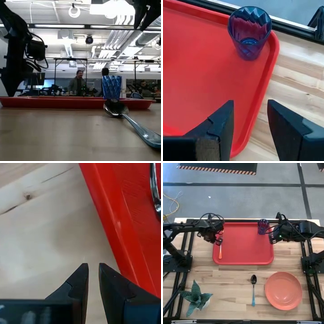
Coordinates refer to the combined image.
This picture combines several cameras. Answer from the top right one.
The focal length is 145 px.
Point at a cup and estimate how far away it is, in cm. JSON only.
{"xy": [249, 31], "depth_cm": 37.0}
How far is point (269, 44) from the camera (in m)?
0.400
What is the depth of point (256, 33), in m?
0.368
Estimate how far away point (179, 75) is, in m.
0.398
